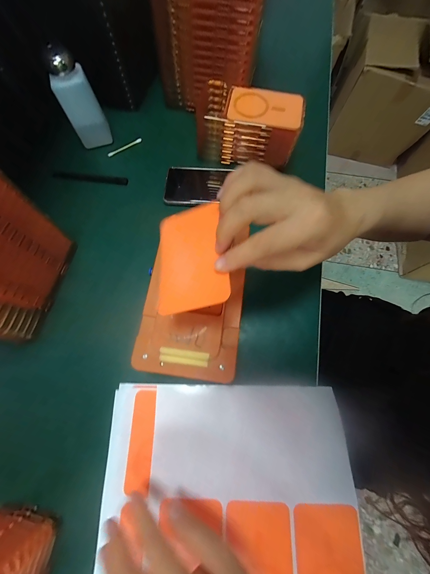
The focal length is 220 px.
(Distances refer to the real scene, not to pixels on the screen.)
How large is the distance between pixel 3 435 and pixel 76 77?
0.543 m

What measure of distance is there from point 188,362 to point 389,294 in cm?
127.6

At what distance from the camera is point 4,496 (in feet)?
0.889

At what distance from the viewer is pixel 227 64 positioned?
0.374 meters

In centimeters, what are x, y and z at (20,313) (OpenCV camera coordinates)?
(-24.9, 3.4, 28.5)

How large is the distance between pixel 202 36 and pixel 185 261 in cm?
38.7

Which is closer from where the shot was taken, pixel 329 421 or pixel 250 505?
pixel 250 505

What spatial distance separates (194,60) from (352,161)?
1.411 metres

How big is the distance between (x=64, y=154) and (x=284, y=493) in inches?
24.91

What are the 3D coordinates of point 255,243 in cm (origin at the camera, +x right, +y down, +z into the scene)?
(3.1, -3.3, 17.1)

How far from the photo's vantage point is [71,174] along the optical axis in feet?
1.325

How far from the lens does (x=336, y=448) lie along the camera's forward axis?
0.875 ft

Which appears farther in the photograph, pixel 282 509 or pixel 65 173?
pixel 65 173

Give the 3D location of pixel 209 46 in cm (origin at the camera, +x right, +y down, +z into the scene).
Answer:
(-0.8, -38.4, 35.6)

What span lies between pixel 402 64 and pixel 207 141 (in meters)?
1.388

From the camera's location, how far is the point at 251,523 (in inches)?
9.53

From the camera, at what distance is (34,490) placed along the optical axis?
29.0 centimetres

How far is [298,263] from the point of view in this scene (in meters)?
0.193

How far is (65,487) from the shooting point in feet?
1.022

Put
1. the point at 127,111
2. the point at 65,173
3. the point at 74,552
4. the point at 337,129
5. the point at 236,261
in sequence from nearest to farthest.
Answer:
the point at 236,261 < the point at 74,552 < the point at 65,173 < the point at 127,111 < the point at 337,129

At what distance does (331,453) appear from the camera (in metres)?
0.265

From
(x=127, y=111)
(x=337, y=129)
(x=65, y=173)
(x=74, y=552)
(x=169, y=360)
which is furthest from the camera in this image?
(x=337, y=129)

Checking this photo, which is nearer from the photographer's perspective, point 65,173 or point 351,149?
point 65,173
